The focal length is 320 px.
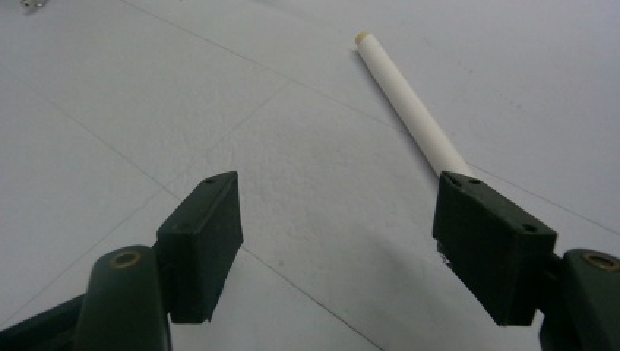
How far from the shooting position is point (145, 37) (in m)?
0.208

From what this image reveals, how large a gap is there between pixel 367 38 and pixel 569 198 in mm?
131

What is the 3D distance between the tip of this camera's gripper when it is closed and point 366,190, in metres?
0.032

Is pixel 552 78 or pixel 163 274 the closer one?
pixel 163 274

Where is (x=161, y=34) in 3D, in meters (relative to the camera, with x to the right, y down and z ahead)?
(-0.099, -0.094, 0.211)

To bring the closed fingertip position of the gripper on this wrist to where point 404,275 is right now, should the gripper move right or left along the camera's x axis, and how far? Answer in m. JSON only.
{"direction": "right", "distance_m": 0.027}

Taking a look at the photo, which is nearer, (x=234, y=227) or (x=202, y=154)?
(x=234, y=227)

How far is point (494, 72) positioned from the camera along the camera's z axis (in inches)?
7.49

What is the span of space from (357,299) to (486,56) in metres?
0.176

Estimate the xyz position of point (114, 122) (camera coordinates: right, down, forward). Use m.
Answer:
(-0.100, -0.027, 0.163)

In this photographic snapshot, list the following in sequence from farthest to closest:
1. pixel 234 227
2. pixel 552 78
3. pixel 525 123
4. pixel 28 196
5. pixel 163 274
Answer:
pixel 552 78
pixel 525 123
pixel 28 196
pixel 234 227
pixel 163 274

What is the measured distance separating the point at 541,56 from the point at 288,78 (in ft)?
0.532

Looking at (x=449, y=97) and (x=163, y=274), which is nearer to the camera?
(x=163, y=274)

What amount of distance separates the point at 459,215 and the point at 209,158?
110 mm

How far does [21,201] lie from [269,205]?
4.20 inches

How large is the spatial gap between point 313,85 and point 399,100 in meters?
0.049

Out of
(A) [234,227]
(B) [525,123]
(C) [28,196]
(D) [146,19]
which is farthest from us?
(D) [146,19]

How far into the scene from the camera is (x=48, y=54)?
0.196 m

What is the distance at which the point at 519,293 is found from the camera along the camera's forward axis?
6.8 centimetres

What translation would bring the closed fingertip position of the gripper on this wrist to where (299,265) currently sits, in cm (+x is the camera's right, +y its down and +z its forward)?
(-1.3, 2.8, 0.8)

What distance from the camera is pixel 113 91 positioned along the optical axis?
0.177m

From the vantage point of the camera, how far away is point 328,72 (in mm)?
188

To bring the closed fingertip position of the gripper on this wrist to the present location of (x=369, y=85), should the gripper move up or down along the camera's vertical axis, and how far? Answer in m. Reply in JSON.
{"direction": "up", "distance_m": 0.058}

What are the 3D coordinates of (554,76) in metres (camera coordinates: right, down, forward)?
(0.147, -0.059, 0.189)

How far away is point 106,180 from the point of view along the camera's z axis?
14.2cm

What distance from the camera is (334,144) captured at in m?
0.155

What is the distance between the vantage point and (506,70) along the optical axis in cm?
19.2
